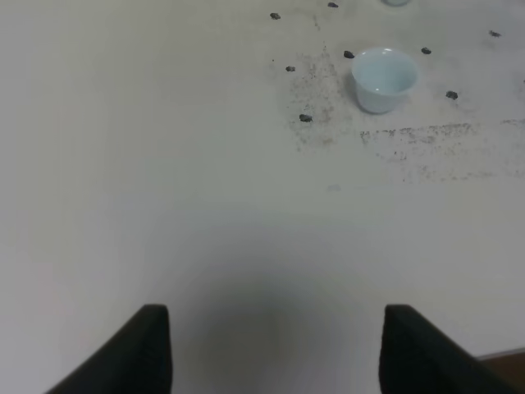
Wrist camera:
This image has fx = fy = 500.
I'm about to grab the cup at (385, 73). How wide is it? 5.3 cm
